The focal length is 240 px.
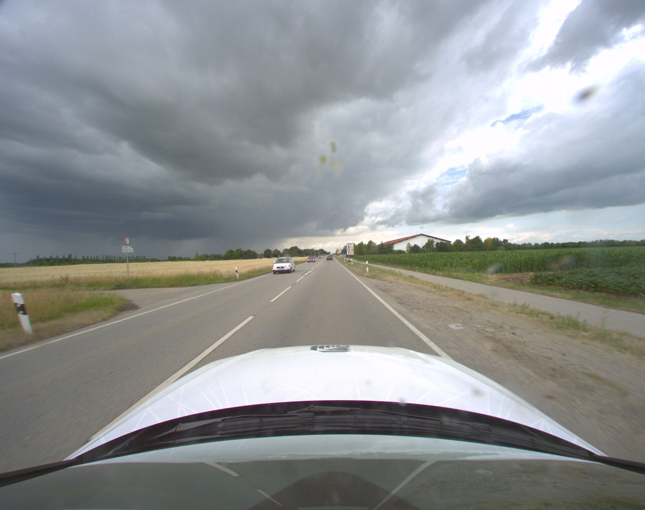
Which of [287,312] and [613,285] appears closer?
[287,312]

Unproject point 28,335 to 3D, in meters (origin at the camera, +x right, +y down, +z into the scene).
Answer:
(-6.33, 1.71, 5.12)

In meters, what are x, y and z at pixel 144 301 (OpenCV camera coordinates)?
(-7.43, 1.93, 9.83)

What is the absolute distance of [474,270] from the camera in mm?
17463

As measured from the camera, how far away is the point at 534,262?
1680cm

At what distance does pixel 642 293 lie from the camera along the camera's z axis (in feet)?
24.5

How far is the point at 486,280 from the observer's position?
13.6 metres

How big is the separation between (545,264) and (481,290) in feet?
35.5

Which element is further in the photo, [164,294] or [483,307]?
[164,294]

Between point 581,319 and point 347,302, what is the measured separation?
18.2 feet

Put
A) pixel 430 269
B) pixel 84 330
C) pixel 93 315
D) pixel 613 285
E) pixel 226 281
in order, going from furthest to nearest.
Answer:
pixel 430 269
pixel 226 281
pixel 613 285
pixel 93 315
pixel 84 330

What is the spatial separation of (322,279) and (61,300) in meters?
11.3

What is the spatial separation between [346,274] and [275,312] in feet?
43.6

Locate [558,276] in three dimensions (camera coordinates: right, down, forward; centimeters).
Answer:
(986, 97, 1027)

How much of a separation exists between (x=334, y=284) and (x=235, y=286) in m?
5.59

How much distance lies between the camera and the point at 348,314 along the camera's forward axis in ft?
20.2

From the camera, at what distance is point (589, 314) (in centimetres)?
616

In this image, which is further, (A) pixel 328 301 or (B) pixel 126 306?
(B) pixel 126 306

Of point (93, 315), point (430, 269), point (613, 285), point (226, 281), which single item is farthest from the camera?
point (430, 269)

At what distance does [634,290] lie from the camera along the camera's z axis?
7.55 metres

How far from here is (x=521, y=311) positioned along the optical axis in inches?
231

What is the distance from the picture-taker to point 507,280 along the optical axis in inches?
516

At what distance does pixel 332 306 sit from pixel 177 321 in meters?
4.00
